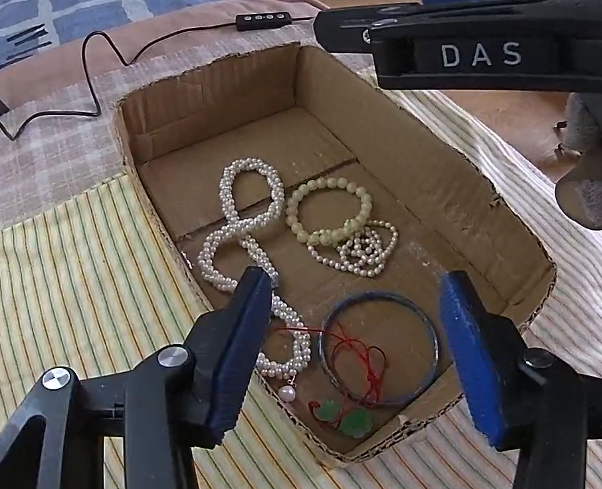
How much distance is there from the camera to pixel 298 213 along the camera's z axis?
10.97 inches

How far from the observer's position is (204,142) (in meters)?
0.31

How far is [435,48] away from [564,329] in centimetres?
24.4

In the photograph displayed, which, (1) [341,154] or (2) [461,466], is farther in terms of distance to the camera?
(1) [341,154]

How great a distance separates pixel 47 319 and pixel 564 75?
27.8 centimetres

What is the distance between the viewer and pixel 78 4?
0.50 metres

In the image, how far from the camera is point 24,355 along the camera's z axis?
20.4cm

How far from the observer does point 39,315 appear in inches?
8.66

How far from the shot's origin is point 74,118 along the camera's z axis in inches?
12.74

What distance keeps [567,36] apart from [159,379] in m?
0.11

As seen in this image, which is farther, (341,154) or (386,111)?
(341,154)

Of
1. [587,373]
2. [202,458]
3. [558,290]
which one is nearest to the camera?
[202,458]

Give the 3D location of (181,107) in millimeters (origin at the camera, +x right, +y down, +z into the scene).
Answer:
(-90, -97, 281)

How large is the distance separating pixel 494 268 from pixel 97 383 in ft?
0.78

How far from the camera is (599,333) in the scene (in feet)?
0.79

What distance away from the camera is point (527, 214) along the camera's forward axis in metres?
0.30

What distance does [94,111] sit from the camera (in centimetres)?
33.1

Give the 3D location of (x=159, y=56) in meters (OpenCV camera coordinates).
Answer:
(-0.158, -0.194, 0.388)

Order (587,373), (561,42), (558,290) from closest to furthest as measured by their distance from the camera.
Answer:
(561,42) < (587,373) < (558,290)

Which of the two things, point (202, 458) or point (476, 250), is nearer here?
point (202, 458)

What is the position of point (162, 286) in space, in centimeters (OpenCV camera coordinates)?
(-8.6, 2.8, 24.3)

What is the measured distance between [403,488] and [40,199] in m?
0.31

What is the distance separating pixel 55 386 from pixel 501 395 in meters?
0.09
